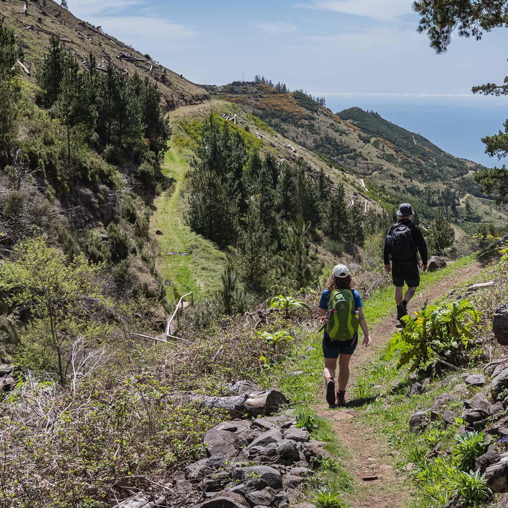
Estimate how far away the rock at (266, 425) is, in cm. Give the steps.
Edge pixels: (253, 420), (280, 429)
Real size ≈ 31.0 cm
Size in the image = √((280 - 253)² + (429 - 420)²) = 28 px
Focal length ≈ 470 px
Distance from the camera = focal length × real size / size in the image = 470 × 31.0 / 28 = 520.4 cm
